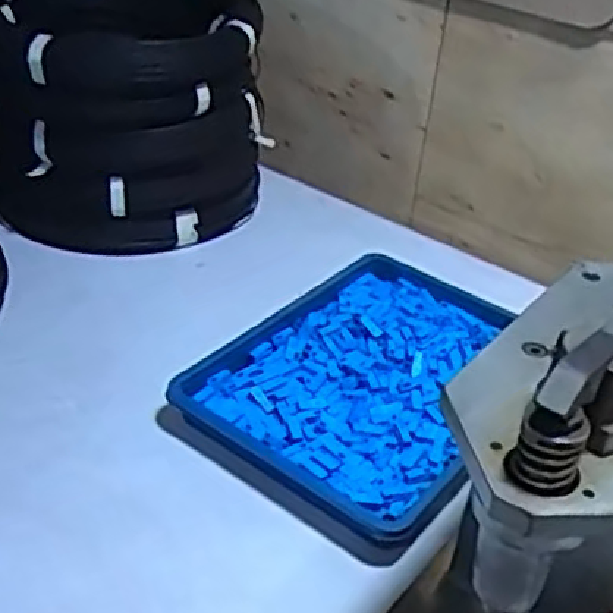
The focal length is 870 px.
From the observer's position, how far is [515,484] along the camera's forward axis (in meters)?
0.404

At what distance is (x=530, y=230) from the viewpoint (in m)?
1.066

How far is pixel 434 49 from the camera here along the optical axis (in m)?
1.025

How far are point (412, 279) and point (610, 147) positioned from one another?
0.949ft

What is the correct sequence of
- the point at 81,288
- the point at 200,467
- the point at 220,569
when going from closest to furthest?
1. the point at 220,569
2. the point at 200,467
3. the point at 81,288

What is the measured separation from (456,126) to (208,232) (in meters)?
0.340

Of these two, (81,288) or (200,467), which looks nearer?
(200,467)

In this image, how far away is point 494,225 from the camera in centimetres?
109.1

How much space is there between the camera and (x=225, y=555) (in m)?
0.615

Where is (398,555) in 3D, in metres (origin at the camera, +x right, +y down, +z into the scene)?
(0.067, 0.181, 0.629)

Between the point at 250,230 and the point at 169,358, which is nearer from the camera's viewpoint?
the point at 169,358

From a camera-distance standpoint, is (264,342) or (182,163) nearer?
(264,342)

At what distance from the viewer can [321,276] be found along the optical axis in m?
0.869

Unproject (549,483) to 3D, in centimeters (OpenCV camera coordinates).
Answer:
(11.1, 8.1, 39.6)

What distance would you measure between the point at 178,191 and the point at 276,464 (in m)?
0.357

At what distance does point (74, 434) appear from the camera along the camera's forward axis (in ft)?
2.304

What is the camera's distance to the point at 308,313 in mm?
828

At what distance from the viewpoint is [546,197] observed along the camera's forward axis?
1.045m

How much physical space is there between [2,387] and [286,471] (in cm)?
25.6

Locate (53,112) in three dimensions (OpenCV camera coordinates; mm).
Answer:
(-239, -183, 827)

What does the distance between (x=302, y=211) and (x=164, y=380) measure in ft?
1.228

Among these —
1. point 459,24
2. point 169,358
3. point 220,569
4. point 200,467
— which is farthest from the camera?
point 459,24

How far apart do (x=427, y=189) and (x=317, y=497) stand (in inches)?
22.42
